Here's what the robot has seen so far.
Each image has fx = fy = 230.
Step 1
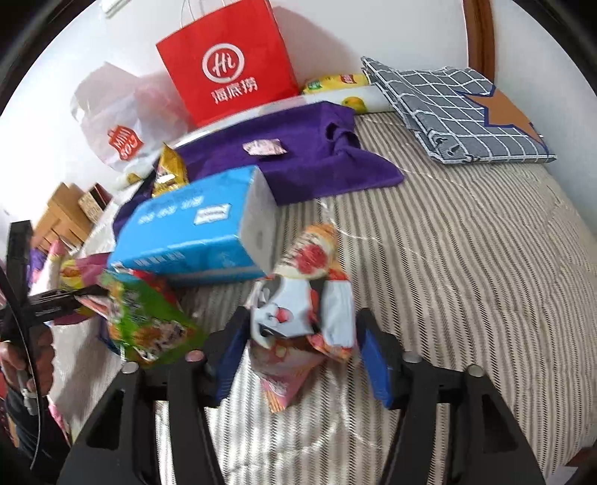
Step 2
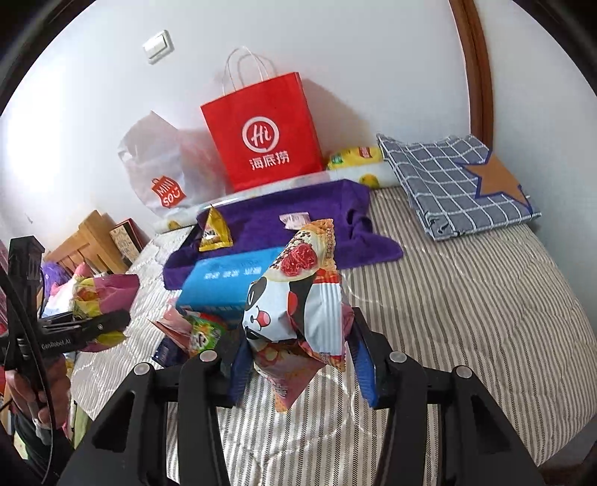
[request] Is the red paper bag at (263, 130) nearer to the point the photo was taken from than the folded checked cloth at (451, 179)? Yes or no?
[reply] no
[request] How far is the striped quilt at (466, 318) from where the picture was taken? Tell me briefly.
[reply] Around 0.200 metres.
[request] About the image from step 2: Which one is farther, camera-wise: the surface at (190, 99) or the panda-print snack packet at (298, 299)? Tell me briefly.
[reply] The surface at (190, 99) is further.
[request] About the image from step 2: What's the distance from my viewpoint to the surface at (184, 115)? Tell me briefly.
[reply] The depth is 0.493 metres.
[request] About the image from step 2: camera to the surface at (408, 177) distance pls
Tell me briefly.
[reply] Its depth is about 0.345 metres.
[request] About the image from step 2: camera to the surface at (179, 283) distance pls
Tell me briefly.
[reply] It's 0.353 metres away.
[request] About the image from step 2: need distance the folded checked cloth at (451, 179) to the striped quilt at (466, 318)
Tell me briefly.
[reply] roughly 0.282 metres
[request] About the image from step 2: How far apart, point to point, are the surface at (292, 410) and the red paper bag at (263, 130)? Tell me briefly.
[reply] Approximately 0.495 metres.
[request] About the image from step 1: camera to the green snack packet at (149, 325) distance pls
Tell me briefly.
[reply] I'd say 0.110 metres.
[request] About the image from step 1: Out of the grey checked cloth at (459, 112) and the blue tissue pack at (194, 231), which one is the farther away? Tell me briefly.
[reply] It would be the grey checked cloth.
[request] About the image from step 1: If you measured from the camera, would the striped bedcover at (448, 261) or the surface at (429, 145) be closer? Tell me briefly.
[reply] The striped bedcover at (448, 261) is closer.
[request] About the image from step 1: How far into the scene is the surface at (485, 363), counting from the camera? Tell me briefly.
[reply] I'd say 0.099 metres.
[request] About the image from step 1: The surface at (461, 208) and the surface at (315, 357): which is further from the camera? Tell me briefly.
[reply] The surface at (461, 208), by depth.
